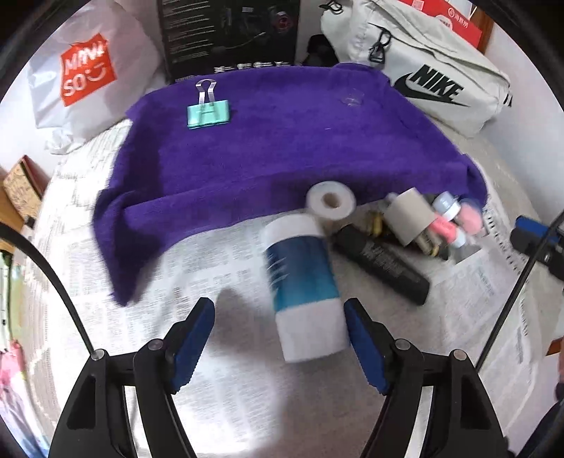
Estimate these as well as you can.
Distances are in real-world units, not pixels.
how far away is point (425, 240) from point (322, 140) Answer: Around 13.0 cm.
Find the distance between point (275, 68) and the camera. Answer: Around 21.2 cm.
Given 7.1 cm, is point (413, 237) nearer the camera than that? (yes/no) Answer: No.
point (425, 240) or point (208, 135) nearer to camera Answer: Point (425, 240).
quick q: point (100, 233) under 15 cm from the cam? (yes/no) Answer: Yes.
